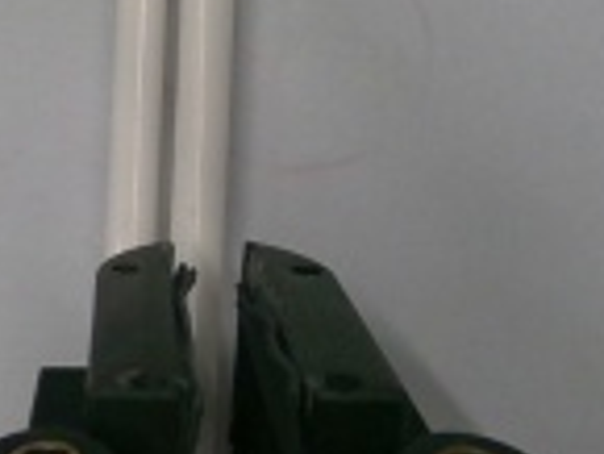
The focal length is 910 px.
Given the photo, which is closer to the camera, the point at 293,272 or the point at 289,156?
the point at 293,272

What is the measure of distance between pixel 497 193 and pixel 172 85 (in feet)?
0.15

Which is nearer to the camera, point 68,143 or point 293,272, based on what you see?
point 293,272

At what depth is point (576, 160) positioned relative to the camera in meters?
0.13

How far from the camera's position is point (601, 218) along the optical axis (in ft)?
0.42

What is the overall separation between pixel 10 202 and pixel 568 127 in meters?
0.08

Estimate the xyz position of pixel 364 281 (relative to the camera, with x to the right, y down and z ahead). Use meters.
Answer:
(0.007, 0.007, 0.122)

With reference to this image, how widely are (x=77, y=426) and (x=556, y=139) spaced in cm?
8.1

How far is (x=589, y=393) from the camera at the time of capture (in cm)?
11.9

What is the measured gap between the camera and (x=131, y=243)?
0.361 ft

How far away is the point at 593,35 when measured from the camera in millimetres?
137

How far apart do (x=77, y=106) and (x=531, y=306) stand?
6.6 cm

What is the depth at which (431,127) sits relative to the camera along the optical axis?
130mm

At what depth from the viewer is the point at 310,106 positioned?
0.426ft

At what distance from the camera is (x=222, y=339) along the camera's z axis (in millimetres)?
98

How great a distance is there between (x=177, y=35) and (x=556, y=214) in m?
0.06

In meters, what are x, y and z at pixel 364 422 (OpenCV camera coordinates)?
(0.004, 0.015, 0.071)

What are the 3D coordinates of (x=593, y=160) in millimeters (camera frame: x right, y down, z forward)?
(37, -9, 130)

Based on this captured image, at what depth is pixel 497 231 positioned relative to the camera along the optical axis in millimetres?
126
